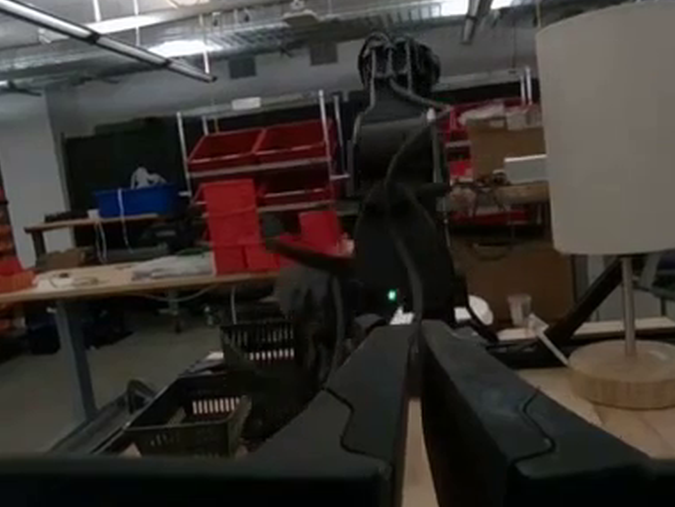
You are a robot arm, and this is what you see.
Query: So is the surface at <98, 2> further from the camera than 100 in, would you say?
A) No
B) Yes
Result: B)
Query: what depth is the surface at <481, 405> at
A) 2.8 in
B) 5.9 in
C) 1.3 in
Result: A)
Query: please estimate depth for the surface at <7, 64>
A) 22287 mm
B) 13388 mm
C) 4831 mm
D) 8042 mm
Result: C)
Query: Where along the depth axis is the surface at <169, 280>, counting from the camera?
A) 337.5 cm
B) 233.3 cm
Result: B)
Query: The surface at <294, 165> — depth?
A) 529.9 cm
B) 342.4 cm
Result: B)
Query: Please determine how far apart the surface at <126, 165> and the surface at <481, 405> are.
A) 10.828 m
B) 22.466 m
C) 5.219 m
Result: C)
